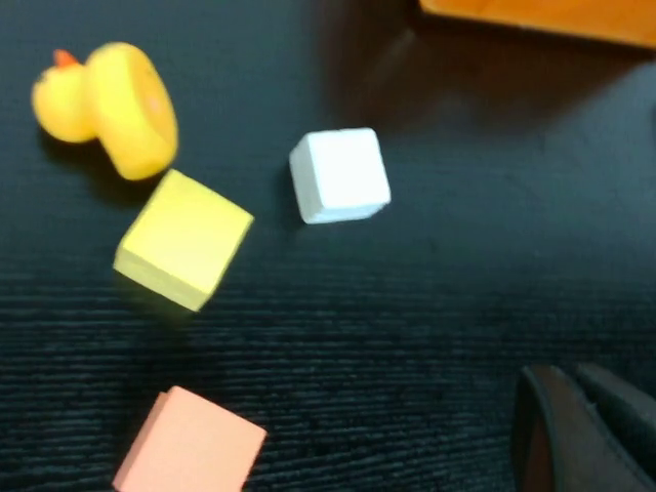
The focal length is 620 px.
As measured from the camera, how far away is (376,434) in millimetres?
272

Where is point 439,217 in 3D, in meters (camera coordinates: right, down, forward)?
(0.059, -0.019, 0.319)

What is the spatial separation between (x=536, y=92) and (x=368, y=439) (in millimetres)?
232

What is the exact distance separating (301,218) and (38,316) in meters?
0.12

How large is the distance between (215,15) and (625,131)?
0.26m

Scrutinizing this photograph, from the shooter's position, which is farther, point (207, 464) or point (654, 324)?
point (654, 324)

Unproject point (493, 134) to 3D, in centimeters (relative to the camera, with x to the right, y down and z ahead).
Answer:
(9.5, -6.8, 35.1)

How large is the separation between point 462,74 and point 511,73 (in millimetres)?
36

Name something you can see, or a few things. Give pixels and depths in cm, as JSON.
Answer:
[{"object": "yellow cube", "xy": [182, 239], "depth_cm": 22.7}, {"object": "yellow toy duck", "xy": [104, 106], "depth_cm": 23.1}]

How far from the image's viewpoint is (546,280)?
13.14 inches

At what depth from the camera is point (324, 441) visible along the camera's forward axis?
263 mm

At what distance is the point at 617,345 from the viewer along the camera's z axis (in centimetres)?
33.8

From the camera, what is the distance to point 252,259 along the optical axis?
0.27m

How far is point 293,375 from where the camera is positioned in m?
0.27

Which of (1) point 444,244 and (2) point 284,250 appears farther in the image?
(1) point 444,244

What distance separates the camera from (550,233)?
1.130ft

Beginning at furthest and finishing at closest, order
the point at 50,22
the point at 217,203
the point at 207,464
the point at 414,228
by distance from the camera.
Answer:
the point at 414,228 → the point at 50,22 → the point at 217,203 → the point at 207,464

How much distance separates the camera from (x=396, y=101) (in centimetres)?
33.2
